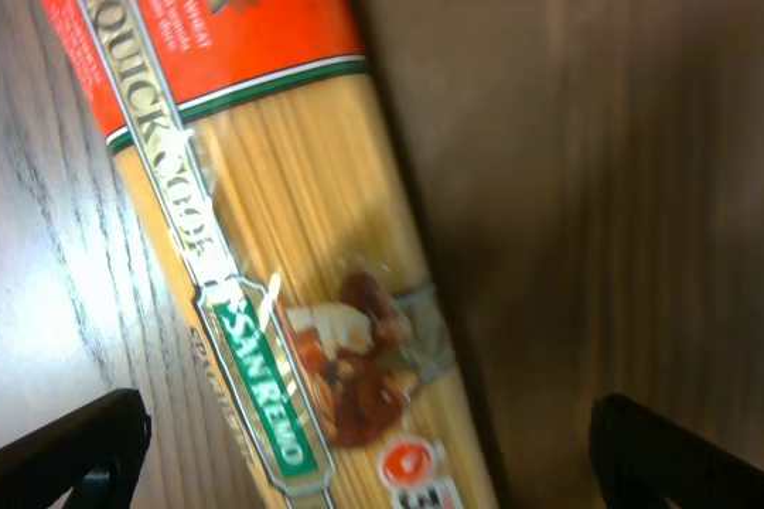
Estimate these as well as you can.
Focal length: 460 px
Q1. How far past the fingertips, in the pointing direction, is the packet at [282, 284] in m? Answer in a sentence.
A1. Depth-wise, along the approach, the packet at [282, 284] lies in front of the fingers by 0.055 meters.

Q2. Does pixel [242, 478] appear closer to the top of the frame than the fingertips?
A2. No.

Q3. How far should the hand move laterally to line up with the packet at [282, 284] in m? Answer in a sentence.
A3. The side-to-side move that centers the gripper on the packet at [282, 284] is 0.027 meters to the left.

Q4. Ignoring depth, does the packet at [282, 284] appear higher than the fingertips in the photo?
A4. Yes.

